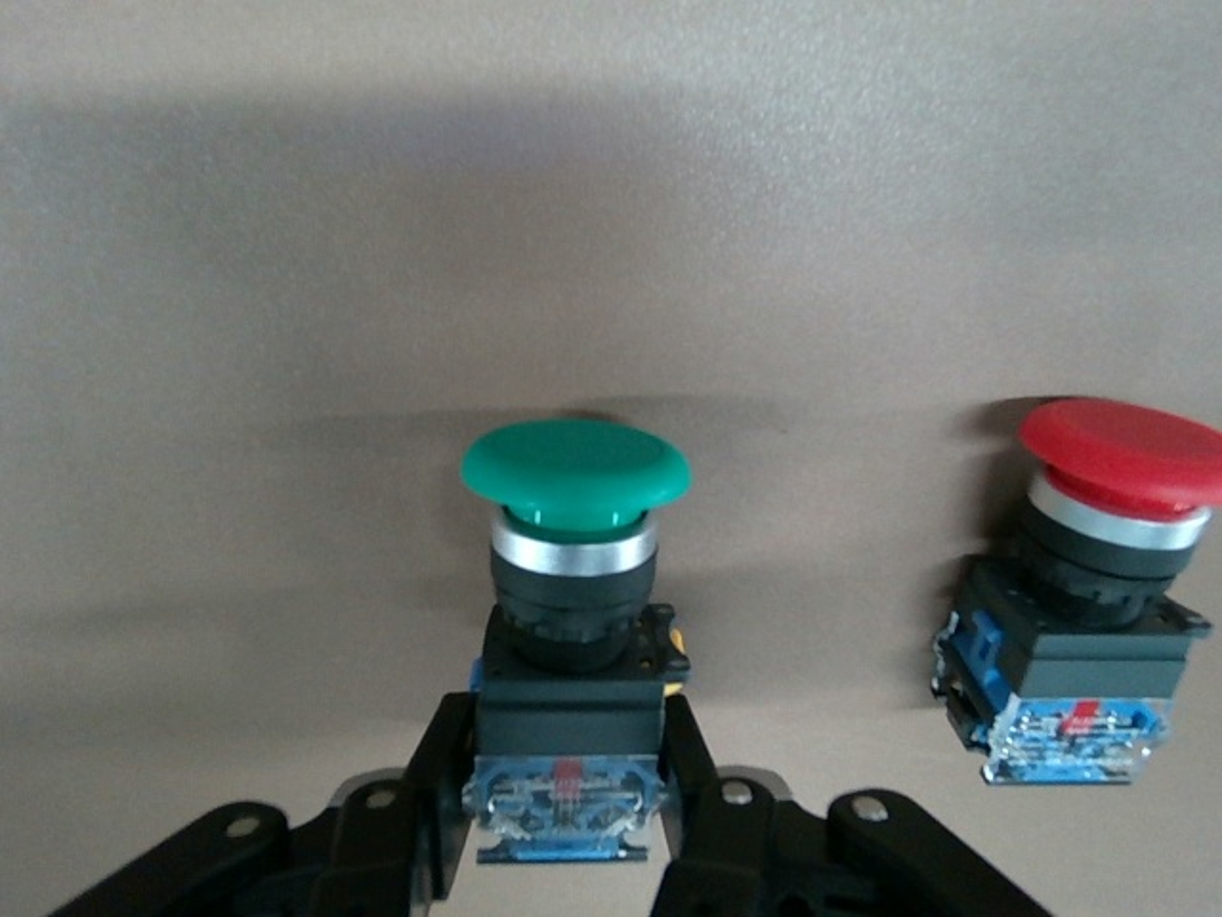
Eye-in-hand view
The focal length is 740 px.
Measuring how far the red-capped button @ 1131,459 is from the green-capped button @ 566,476, with the tape's end hooked on the red-capped button @ 1131,459, which way does the tape run across the photo: right or left?
Answer: Left.
Scanning the image right to left, which of the red-capped button @ 1131,459 or the green-capped button @ 566,476 would the arm reach last?
Answer: The green-capped button.
